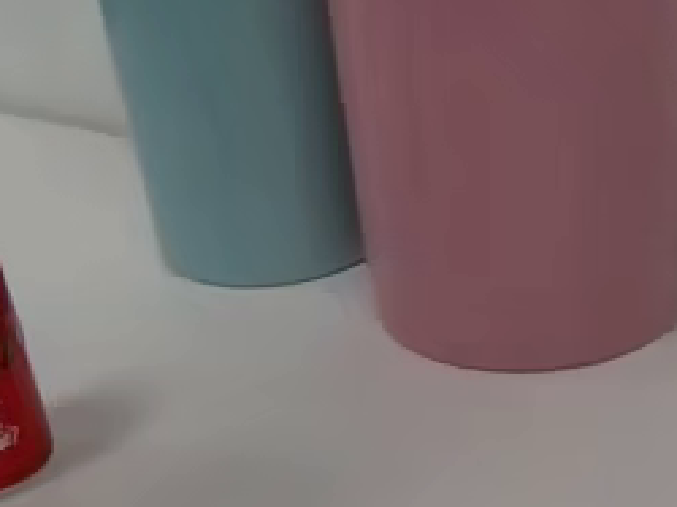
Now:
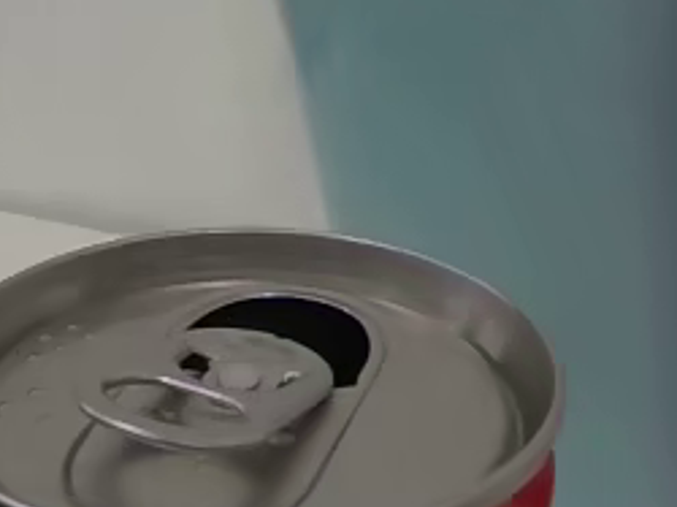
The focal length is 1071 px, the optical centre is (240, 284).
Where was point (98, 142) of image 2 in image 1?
[18, 45]
